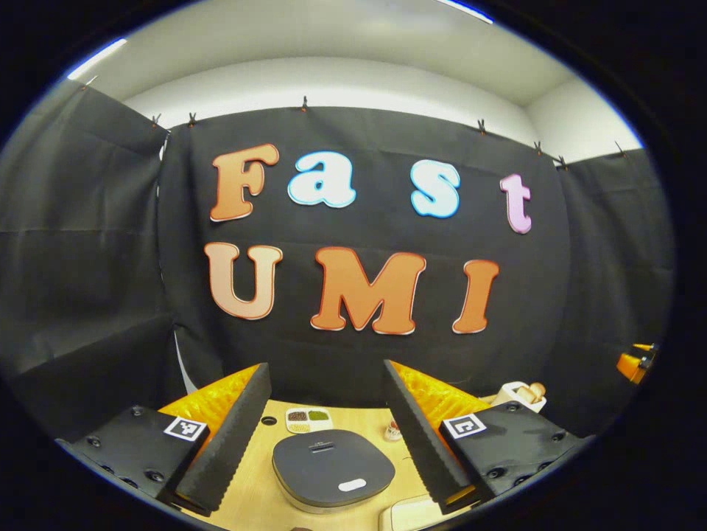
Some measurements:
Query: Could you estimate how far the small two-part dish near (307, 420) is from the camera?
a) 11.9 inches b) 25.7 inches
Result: b
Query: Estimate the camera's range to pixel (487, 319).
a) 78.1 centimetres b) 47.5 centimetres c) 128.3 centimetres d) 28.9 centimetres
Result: a
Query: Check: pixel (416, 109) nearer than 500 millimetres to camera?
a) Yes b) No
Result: b
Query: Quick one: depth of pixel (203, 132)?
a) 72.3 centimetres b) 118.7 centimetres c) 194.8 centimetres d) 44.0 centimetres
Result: a
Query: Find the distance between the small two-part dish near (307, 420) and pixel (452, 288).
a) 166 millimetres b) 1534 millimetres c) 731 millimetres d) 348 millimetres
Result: c
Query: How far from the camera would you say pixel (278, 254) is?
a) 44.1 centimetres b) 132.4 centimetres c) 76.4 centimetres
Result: c
